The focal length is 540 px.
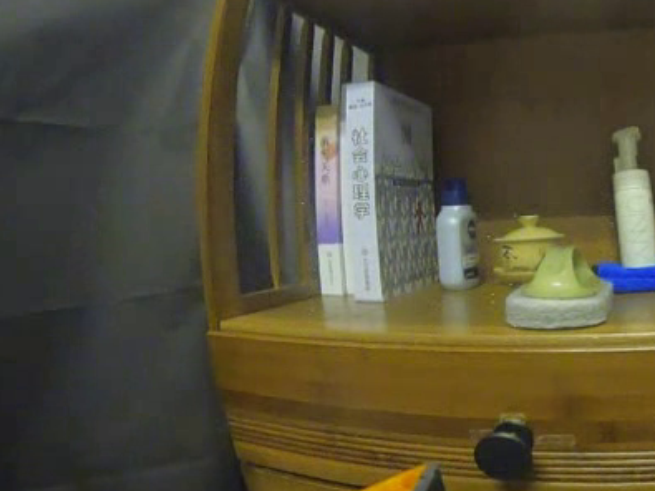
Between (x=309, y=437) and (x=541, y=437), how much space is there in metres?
0.206

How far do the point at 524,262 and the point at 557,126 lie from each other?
0.258 metres

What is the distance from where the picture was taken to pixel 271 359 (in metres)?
0.471

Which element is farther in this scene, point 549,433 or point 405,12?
point 405,12

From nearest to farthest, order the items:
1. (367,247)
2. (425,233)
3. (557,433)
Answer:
(557,433) < (367,247) < (425,233)

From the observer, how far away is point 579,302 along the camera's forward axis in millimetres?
377

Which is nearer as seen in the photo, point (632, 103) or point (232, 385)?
point (232, 385)

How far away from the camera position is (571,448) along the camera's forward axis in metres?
0.337

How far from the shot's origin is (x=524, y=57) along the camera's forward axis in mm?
750

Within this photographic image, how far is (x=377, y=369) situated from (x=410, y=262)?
261 mm

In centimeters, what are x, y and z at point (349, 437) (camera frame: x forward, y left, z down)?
(43.6, -0.7, 18.2)

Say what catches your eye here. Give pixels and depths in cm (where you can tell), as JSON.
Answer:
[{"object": "small white bottle", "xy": [456, 234], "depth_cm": 66.9}, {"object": "white pump bottle", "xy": [634, 201], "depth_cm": 58.2}, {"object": "dark round knob", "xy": [504, 448], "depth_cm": 32.7}, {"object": "little lidded pot", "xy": [528, 247]}]

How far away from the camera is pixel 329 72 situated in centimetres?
67.4

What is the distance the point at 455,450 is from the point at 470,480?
0.031m

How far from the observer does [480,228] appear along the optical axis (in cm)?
80.0

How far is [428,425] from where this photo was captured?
15.59 inches

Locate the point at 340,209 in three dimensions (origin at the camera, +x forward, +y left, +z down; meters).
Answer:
(0.639, -0.015, -0.047)

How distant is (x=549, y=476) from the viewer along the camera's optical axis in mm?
346
